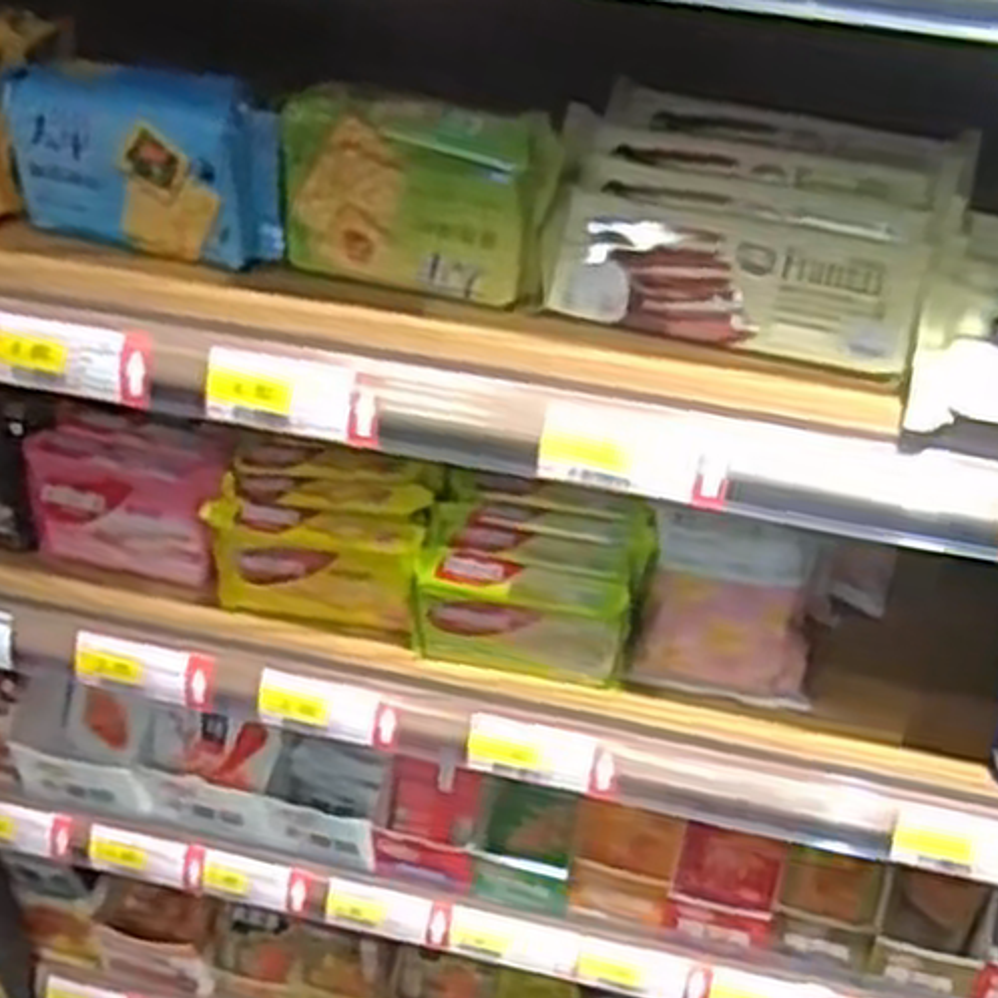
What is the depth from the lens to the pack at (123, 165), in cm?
79.6
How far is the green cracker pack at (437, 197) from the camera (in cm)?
77.0
